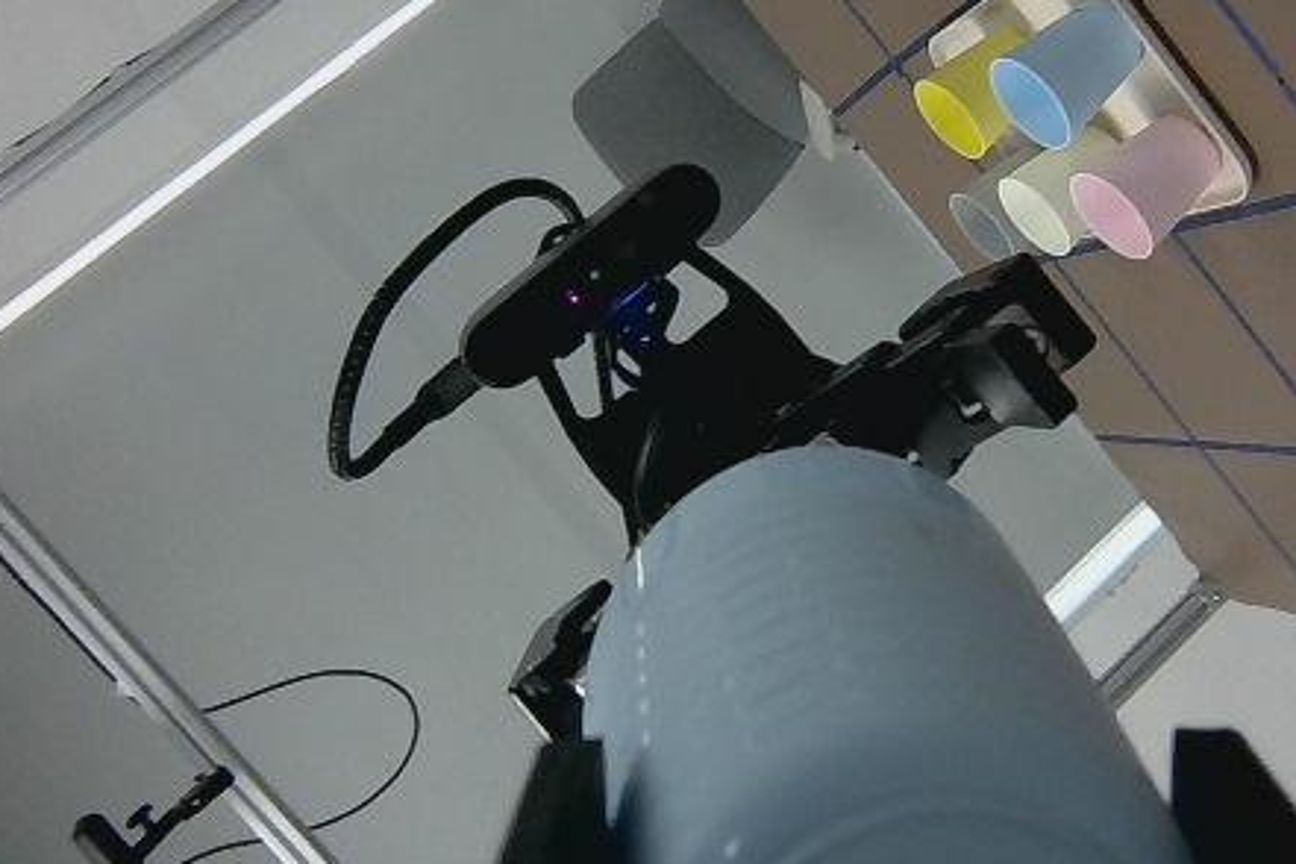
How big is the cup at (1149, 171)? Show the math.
True size ≈ 10.0 cm
Opposite edges: (1095, 234), (1192, 124)
Apparent size = √((1192 - 1095)² + (234 - 124)²) = 147 px
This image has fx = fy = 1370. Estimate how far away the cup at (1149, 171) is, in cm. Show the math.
Distance from the camera = focal length · true size / apparent size = 1370 · 10.0 / 147 = 93.2 cm
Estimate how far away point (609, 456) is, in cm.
36.4
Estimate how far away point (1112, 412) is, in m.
1.49
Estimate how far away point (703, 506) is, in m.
0.20
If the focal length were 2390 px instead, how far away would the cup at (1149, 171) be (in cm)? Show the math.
Distance from the camera = focal length · true size / apparent size = 2390 · 10.0 / 147 = 162.6 cm
